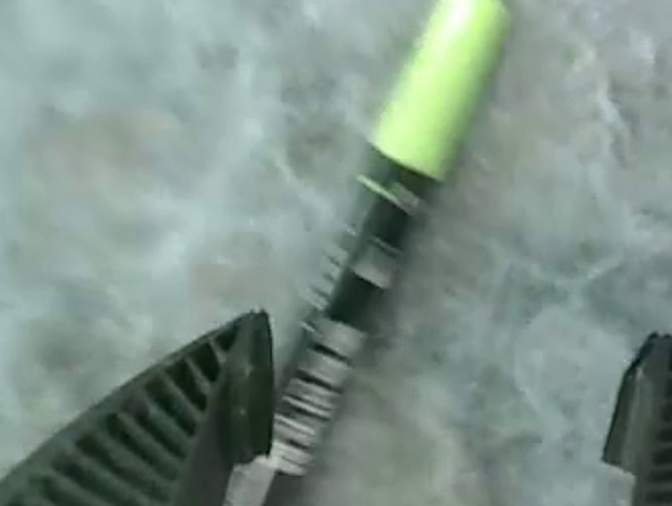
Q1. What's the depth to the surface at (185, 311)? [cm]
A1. approximately 14.2 centimetres

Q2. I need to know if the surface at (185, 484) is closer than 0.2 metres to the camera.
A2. yes

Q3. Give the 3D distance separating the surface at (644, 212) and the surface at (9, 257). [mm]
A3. approximately 97 millimetres

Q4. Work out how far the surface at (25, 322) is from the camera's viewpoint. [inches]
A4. approximately 5.8 inches

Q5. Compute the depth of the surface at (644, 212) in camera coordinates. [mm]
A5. approximately 128 millimetres

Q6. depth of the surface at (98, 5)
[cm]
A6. approximately 13.9 centimetres

